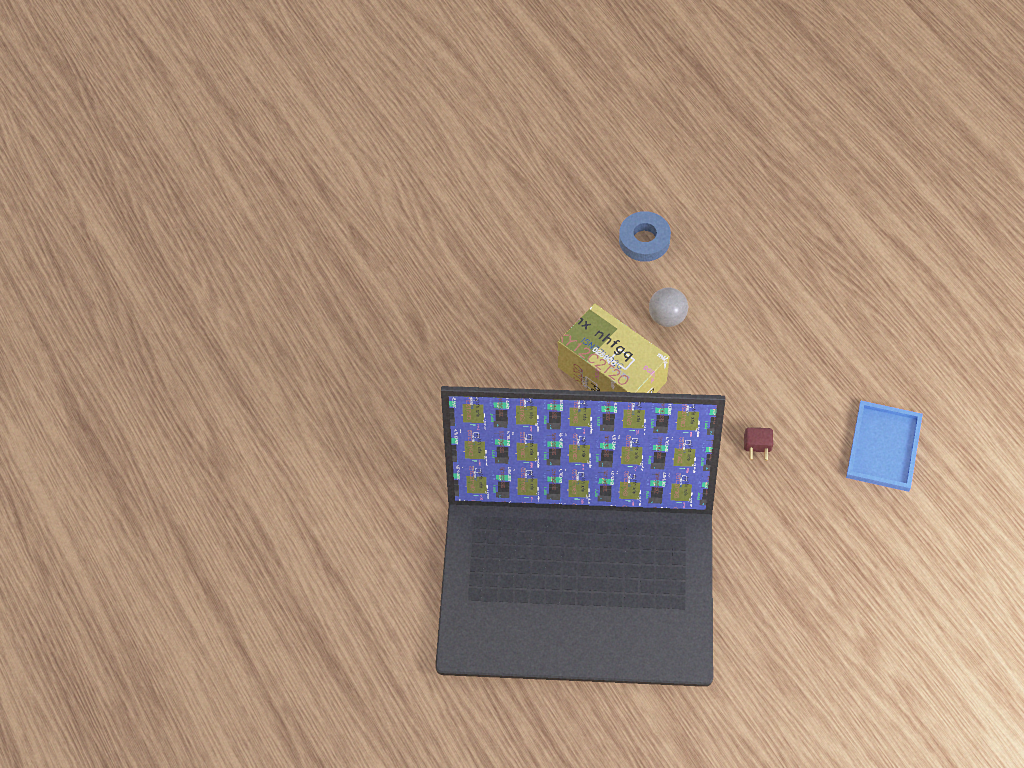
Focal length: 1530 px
Input: What's the range from the camera to the box at (611, 355)? Roughly is fine.
Output: 2.0 m
Input: depth from camera for the tray at (884, 446)
Roughly is fine.
Output: 2.0 m
Input: Can you tell how far the point at (504, 53) is from the camera? Roughly is fine.
Output: 2.3 m
Input: Is the ball at (668, 307) in excess of 1 m from the lens? Write 1 for yes and 0 for no.
Output: 1
Input: I want to know how far the point at (677, 535) is from the camera. Roughly is fine.
Output: 1.9 m
Input: How far is the point at (677, 535) from the point at (558, 204)? Roughly is fine.
Output: 0.5 m
Input: Is the point at (519, 584) more in the foreground than the point at (558, 204)? Write 1 for yes and 0 for no.
Output: 1
Input: Work out how far the point at (162, 471) is from the camera's viewpoint. Roughly is fine.
Output: 2.0 m
